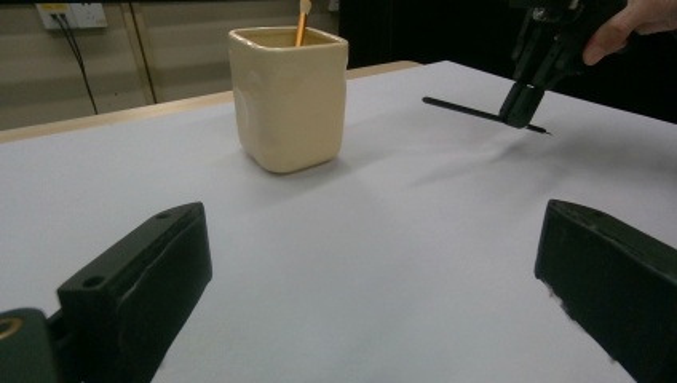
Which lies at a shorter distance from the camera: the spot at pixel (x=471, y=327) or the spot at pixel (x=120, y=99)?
The spot at pixel (x=471, y=327)
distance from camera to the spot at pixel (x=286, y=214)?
Approximately 10.6 in
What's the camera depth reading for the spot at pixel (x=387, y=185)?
Approximately 12.2 in
